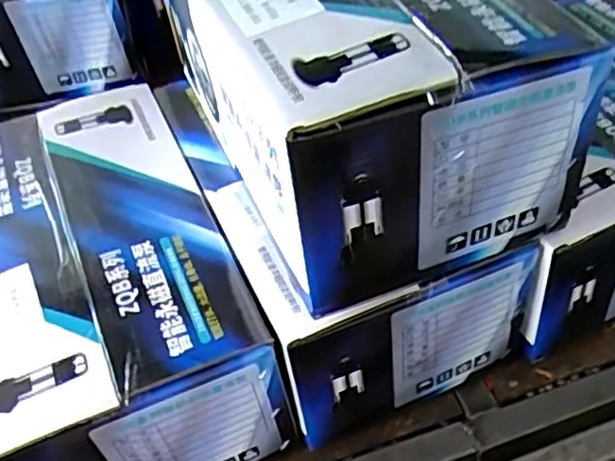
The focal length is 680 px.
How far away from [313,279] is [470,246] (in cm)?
13.0

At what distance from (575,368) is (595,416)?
2.12 inches

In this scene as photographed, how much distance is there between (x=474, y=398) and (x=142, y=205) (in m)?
0.371

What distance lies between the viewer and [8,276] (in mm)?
586

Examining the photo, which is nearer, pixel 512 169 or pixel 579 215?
pixel 512 169

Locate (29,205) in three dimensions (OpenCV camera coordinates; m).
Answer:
(-0.249, -0.021, 0.654)

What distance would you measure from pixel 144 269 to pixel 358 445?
257 mm

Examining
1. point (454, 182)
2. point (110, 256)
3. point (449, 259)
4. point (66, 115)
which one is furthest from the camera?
point (66, 115)

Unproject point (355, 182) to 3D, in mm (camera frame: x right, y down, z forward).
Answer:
(32, -30, 442)

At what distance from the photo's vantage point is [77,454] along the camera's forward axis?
0.509 metres

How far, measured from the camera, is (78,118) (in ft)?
2.389

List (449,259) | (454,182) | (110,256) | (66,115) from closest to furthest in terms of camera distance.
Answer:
1. (454,182)
2. (449,259)
3. (110,256)
4. (66,115)

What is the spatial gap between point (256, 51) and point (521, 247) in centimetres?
26.4

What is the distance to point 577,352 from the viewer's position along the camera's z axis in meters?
0.668

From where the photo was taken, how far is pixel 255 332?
1.744 ft

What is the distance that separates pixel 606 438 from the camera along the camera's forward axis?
60.1 centimetres

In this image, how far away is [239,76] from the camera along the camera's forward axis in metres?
0.496

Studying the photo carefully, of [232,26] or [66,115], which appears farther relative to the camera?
[66,115]

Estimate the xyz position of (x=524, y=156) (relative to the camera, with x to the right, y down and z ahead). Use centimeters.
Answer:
(15.8, -5.4, 48.0)

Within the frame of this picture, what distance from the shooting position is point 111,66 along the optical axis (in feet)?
3.425

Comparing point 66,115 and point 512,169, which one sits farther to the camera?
point 66,115

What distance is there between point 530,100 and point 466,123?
4.9cm

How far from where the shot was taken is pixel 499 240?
53.4 cm
